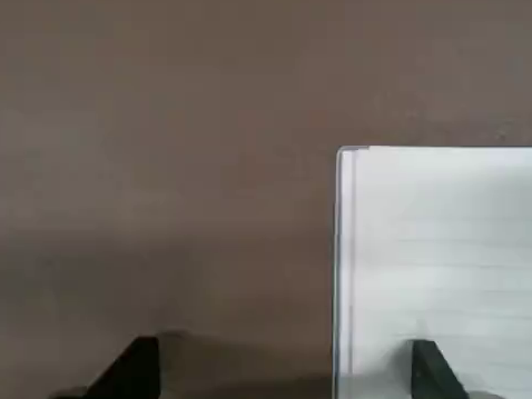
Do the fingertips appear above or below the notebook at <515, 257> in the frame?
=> below
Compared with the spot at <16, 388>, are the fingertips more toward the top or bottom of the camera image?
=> top
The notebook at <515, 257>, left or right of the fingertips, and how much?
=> right 77 mm
